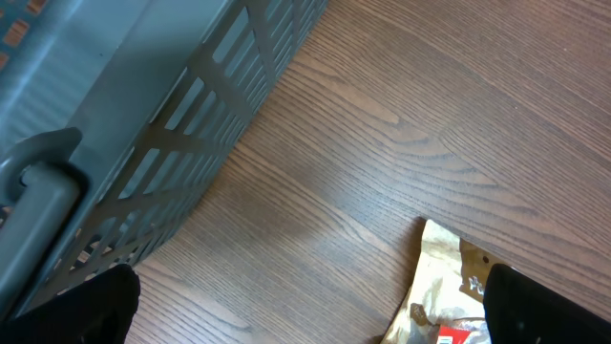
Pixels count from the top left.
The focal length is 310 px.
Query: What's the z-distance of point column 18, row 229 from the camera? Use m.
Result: ~0.089 meters
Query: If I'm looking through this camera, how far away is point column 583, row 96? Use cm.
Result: ~34.3 centimeters
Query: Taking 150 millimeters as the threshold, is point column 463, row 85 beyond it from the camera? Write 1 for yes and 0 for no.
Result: 1
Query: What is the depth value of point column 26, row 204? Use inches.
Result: ~3.5 inches
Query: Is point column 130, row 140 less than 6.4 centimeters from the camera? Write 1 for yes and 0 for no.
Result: 0
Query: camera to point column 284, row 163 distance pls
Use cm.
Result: ~34.3 centimeters
